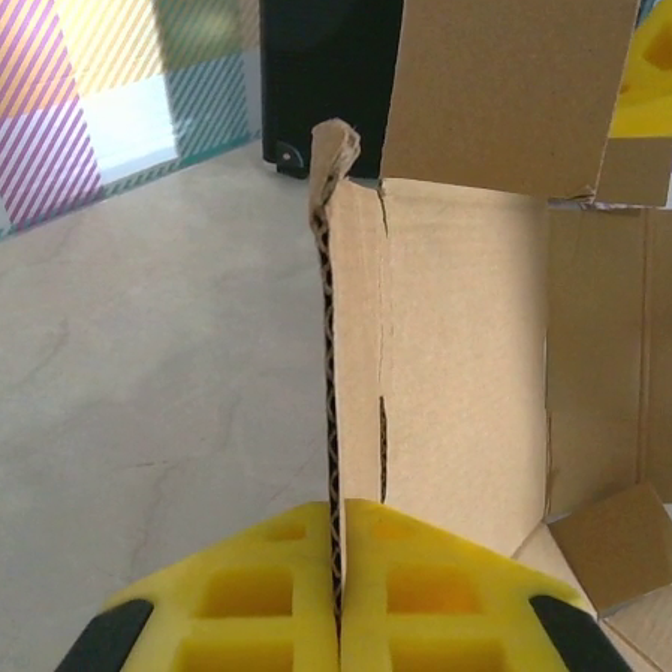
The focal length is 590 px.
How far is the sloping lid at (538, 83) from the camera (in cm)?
13.6
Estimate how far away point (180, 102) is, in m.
0.566
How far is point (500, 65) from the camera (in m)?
0.130
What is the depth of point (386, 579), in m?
0.068
